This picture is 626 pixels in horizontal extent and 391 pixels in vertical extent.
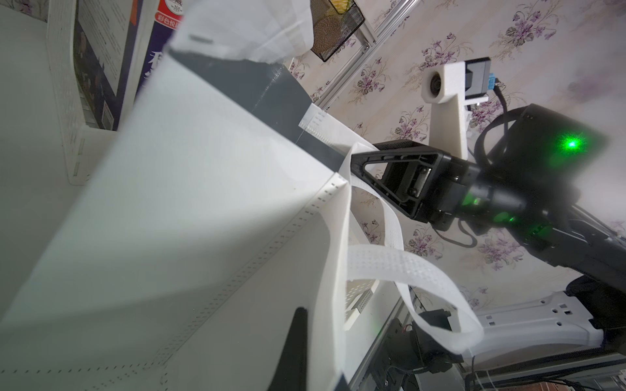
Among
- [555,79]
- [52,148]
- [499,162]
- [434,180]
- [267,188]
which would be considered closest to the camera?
[267,188]

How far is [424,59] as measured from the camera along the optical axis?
2.481 feet

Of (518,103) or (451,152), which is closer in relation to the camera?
(451,152)

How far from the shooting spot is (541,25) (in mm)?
614

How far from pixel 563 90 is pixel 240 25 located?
36.35 inches

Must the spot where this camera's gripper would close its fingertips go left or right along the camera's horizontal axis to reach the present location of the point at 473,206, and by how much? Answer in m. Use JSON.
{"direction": "right", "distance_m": 0.155}

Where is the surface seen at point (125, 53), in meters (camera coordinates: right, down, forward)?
(-0.192, -0.136, 0.229)

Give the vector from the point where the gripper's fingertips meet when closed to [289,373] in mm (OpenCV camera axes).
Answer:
(-6, -3, -34)

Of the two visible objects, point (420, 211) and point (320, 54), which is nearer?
point (420, 211)

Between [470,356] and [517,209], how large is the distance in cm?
32.7

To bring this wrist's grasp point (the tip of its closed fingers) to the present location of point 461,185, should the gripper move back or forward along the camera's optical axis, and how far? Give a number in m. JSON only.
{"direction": "forward", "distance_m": 0.099}

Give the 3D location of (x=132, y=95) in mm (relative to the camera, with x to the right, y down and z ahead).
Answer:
(-194, -101, 241)

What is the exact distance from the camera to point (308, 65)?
2.550 ft

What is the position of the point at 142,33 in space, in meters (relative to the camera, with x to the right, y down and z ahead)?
(-0.156, -0.140, 0.205)

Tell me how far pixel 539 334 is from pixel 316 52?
74.4 centimetres

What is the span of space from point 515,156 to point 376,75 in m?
0.741

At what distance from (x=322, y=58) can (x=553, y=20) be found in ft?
2.084

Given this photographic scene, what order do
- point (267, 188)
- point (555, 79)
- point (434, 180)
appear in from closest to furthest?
point (267, 188), point (434, 180), point (555, 79)

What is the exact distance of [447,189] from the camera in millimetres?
195

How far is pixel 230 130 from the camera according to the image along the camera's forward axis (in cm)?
6.1

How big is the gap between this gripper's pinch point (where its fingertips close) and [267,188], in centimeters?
5.6

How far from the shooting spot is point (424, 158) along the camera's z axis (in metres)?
0.201

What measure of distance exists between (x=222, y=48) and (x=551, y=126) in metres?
0.273

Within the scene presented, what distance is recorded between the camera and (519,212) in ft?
0.714

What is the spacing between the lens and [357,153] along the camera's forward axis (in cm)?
21.4

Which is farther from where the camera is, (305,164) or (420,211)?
(420,211)

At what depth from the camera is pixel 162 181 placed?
0.058m
